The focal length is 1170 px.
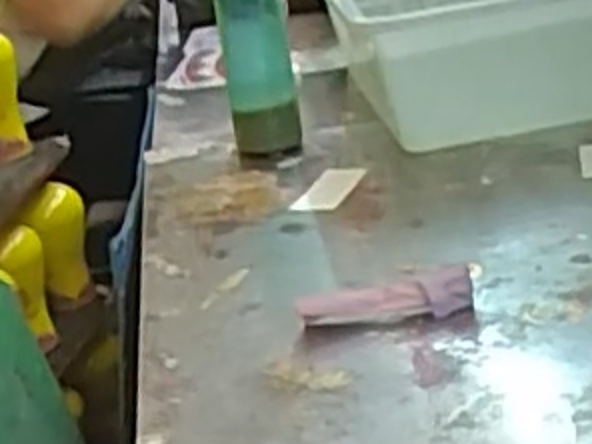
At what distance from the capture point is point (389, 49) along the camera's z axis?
95.8 cm

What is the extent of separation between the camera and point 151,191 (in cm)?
104.8

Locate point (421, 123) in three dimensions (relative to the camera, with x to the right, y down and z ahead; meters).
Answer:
(0.114, -0.091, 1.067)

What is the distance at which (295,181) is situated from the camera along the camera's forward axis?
3.418 ft

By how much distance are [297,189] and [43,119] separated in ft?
2.021

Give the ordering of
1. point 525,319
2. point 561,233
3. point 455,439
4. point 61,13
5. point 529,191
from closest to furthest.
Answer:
point 455,439, point 525,319, point 561,233, point 529,191, point 61,13

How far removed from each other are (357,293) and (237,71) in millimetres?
447

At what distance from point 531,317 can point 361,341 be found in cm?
11.5

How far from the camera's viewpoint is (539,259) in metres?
0.827

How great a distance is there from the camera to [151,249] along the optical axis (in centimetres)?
97.0

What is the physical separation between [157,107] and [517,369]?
68.5 cm

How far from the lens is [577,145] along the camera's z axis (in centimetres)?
100.2

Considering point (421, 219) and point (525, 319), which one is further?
point (421, 219)

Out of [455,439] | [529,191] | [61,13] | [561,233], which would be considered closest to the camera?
[455,439]

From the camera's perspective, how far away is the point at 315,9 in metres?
1.208

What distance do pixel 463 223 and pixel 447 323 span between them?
5.92 inches

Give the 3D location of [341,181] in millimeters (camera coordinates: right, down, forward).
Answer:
(39, -36, 1016)

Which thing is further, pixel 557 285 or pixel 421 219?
pixel 421 219

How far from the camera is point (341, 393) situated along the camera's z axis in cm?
71.9

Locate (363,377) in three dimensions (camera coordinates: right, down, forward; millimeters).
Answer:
(42, 97, 732)

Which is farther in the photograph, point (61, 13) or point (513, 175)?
point (61, 13)

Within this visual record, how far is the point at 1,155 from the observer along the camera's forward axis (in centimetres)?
134.9

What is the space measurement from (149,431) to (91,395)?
31.18 inches
